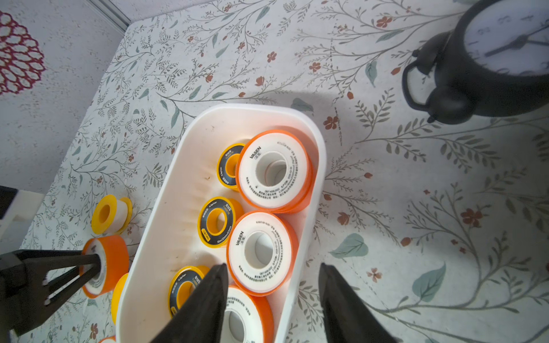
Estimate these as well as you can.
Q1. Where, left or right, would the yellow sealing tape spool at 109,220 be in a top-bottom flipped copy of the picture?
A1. left

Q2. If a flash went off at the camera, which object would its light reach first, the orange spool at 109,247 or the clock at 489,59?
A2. the clock

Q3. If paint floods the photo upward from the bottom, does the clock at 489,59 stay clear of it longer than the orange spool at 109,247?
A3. yes

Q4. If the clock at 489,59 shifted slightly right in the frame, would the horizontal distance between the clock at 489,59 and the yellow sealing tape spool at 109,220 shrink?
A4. no

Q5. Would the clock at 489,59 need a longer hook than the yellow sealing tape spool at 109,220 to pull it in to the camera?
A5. no

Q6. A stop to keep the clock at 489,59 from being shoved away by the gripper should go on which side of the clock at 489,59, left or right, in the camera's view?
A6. right

